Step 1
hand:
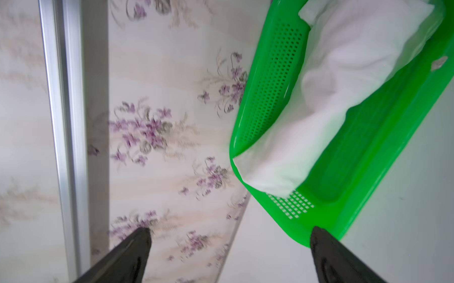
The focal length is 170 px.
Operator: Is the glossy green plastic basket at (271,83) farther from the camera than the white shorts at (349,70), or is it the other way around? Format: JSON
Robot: {"result": "glossy green plastic basket"}
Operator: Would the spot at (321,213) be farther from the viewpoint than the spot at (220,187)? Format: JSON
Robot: {"result": false}
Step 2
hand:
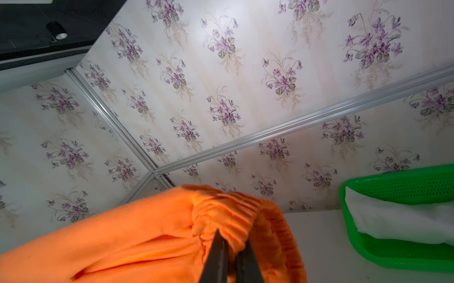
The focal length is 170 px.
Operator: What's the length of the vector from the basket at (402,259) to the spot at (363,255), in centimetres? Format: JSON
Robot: {"result_cm": 9.2}
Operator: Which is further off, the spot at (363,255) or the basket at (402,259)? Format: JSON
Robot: {"result": "spot at (363,255)"}
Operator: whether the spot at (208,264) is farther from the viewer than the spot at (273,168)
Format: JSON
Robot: {"result": false}
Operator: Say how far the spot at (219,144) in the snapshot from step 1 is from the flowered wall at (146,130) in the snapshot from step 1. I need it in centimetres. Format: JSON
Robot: {"result_cm": 15.9}
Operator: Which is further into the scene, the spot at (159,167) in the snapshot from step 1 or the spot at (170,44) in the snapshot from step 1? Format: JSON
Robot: {"result": "spot at (159,167) in the snapshot from step 1"}
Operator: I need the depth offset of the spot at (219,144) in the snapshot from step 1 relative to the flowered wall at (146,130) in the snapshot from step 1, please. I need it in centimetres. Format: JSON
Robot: {"result_cm": 9.2}
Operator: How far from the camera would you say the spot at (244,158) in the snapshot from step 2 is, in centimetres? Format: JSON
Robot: {"result_cm": 73.1}
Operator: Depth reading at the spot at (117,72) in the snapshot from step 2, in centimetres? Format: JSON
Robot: {"result_cm": 71.8}
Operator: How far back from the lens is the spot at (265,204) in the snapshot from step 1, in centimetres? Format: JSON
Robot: {"result_cm": 31.7}
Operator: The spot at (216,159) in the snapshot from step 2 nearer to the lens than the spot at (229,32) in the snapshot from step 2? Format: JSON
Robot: {"result": false}
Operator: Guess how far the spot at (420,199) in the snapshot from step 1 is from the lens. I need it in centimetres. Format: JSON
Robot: {"result_cm": 22.9}
